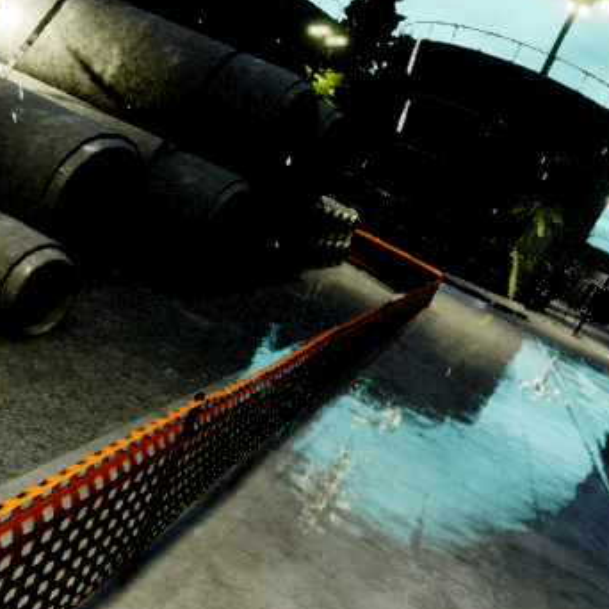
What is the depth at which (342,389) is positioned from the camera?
297 inches

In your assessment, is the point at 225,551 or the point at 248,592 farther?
the point at 225,551

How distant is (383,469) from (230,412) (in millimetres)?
2765

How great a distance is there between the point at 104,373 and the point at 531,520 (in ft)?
15.7

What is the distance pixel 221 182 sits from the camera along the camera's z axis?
8.86 m

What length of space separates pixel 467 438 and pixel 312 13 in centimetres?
4103

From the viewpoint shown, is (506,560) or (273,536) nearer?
(273,536)

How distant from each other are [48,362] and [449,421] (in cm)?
548

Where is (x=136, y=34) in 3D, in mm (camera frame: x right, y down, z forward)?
(-2734, -4283, 9868)

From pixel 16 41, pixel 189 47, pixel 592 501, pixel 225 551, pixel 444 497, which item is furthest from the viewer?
pixel 16 41

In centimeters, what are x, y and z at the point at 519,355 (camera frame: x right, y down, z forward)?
(637, 160, 1698)

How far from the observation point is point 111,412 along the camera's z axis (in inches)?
192

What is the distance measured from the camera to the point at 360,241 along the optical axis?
20.7 metres

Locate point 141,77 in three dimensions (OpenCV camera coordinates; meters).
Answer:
(-2.63, -3.57, 9.71)

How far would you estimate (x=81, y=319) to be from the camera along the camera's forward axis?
6.52m

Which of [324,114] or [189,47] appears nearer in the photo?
[189,47]

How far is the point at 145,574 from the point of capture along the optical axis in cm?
308

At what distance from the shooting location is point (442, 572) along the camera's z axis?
434cm

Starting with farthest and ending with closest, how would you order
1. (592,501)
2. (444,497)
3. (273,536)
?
1. (592,501)
2. (444,497)
3. (273,536)

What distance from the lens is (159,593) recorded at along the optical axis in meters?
2.98

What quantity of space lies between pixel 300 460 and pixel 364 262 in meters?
15.9

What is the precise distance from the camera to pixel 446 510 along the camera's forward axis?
541 cm

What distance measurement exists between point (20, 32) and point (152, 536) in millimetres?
10025
